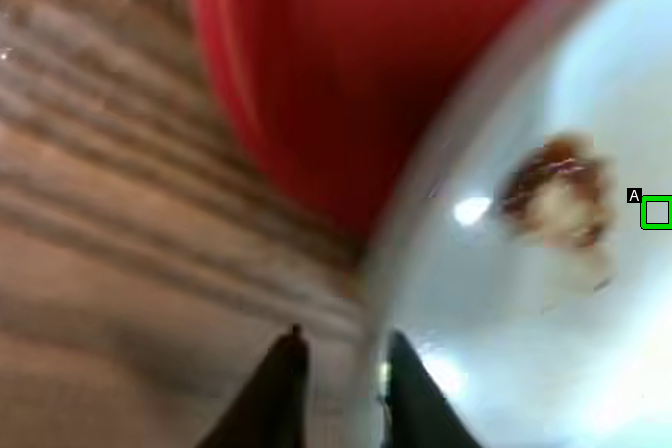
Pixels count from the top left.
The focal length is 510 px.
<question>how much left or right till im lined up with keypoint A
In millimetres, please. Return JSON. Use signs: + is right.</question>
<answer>{"right_mm": 78}</answer>
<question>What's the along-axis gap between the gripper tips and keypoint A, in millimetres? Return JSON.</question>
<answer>{"answer_mm": 37}</answer>
